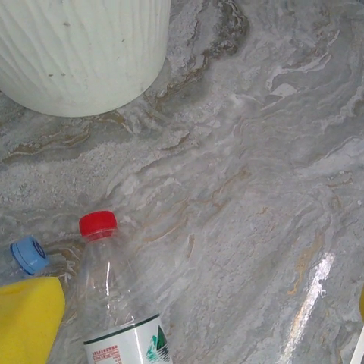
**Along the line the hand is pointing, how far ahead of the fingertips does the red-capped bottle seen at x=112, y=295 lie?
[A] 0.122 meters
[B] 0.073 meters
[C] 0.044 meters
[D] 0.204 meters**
[A] 0.122 meters

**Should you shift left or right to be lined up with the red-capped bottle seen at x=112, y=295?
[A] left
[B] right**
[A] left

